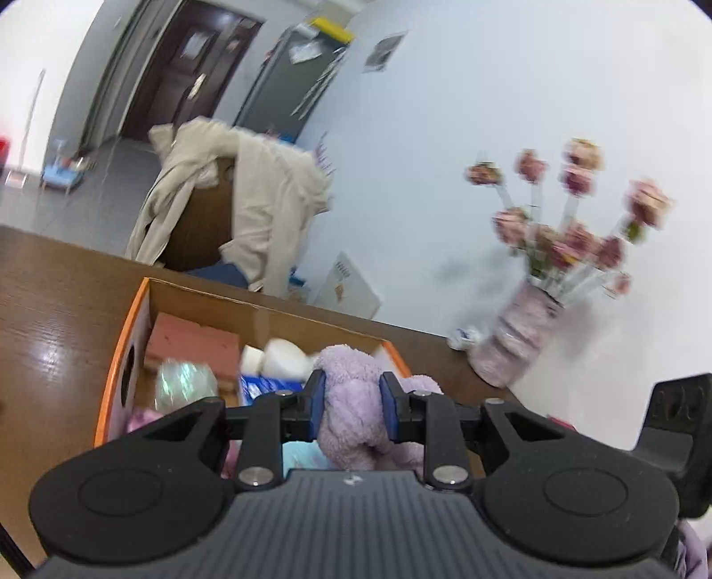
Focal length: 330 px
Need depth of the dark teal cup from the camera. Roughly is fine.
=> I can't tell, because I don't see any dark teal cup.
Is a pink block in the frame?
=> Yep.
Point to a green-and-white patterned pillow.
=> I can't answer that: there isn't a green-and-white patterned pillow in the photo.
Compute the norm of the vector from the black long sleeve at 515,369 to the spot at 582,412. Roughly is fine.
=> I can't spot any black long sleeve.
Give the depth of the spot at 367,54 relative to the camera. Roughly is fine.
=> It's 190 cm away.
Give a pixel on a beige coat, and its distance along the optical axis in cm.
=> 258,201, 91 cm
